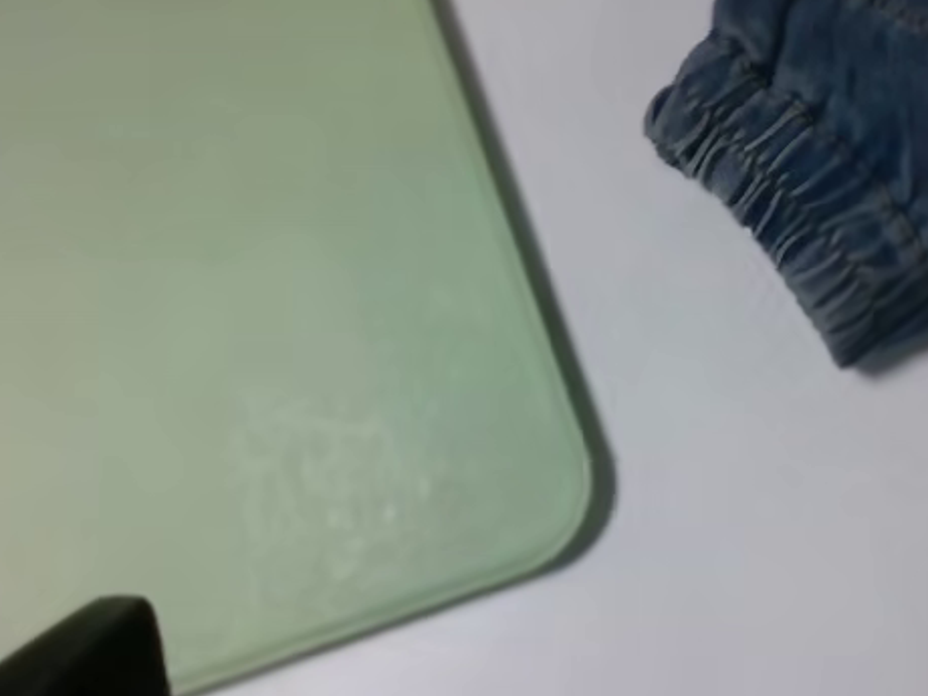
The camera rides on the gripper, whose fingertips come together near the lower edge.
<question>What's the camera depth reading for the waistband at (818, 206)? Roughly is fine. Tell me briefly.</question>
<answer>Close to 15 inches.</answer>
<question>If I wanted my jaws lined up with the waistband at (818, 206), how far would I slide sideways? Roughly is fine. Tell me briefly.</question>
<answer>About 2 inches to the right.</answer>
